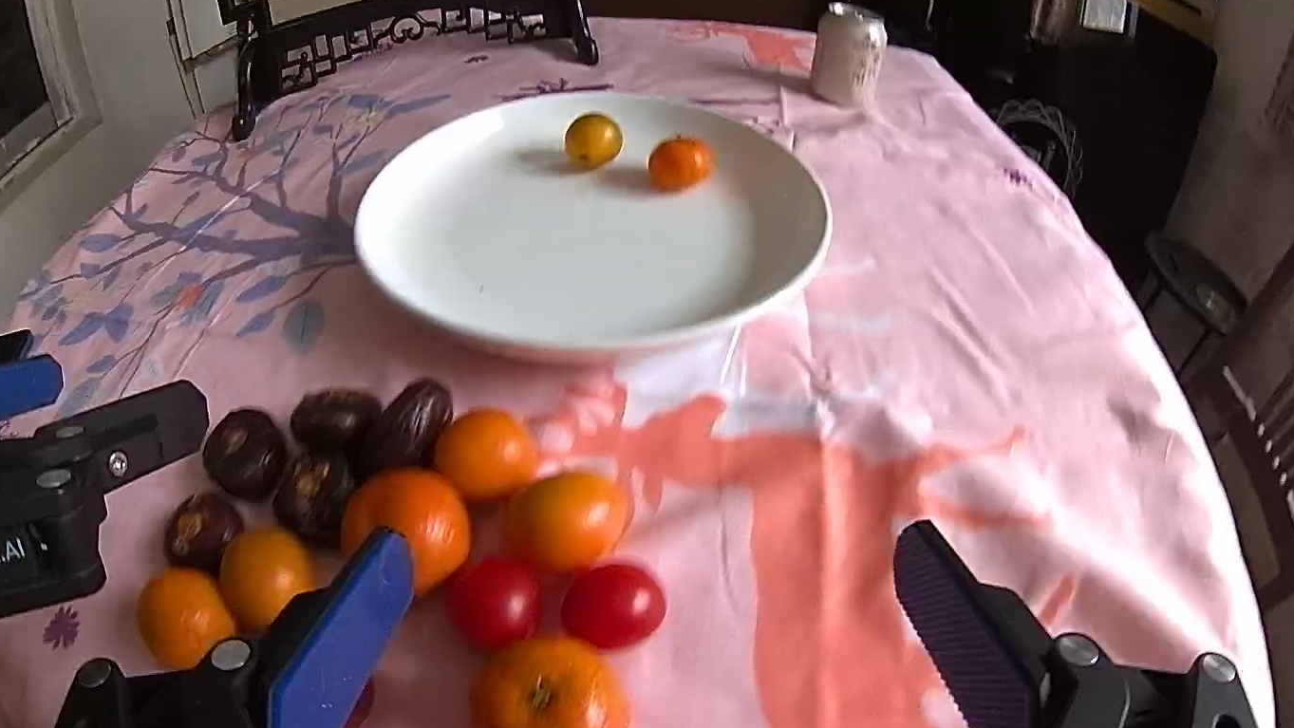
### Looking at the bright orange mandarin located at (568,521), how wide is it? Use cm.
about 4.1 cm

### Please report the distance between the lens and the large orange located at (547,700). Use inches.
about 5.3 in

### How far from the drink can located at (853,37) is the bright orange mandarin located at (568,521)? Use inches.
about 18.7 in

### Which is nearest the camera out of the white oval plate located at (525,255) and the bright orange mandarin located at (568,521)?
the bright orange mandarin

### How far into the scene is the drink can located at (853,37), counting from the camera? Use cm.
about 44.1 cm

